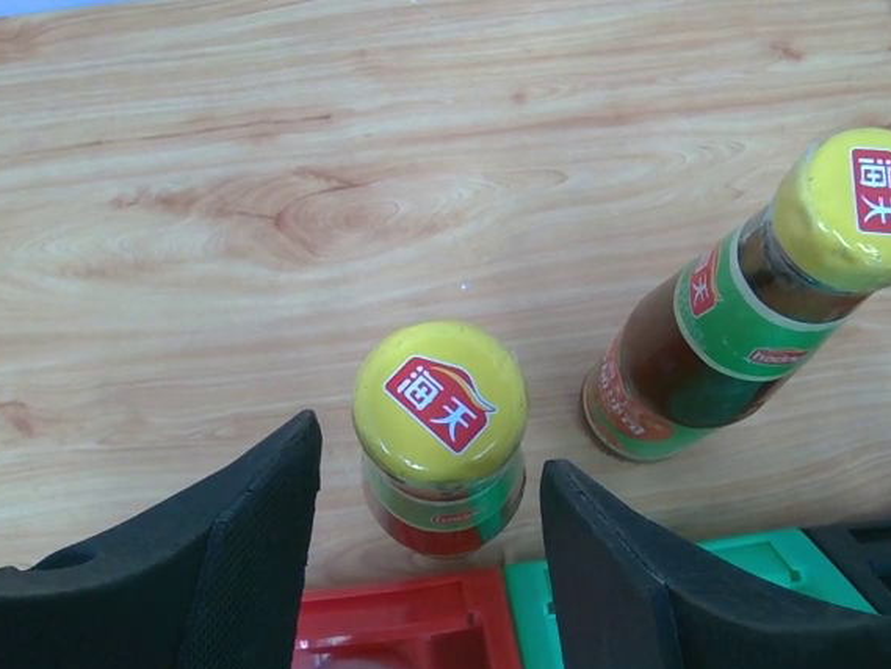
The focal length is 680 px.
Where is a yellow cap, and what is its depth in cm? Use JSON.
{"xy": [868, 207], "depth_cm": 13.1}
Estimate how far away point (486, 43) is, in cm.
37.1
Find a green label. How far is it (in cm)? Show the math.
Position in the image: (752, 343)
Edge pixels: (687, 266), (800, 366)
Size in the image = sqrt((800 - 687)**2 + (366 - 266)**2) = 151 px
Real size ~ 3.9 cm
Depth = focal length * real size / size in the image = 680 * 3.9 / 151 = 17.6 cm
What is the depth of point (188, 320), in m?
0.333
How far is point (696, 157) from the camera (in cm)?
34.9
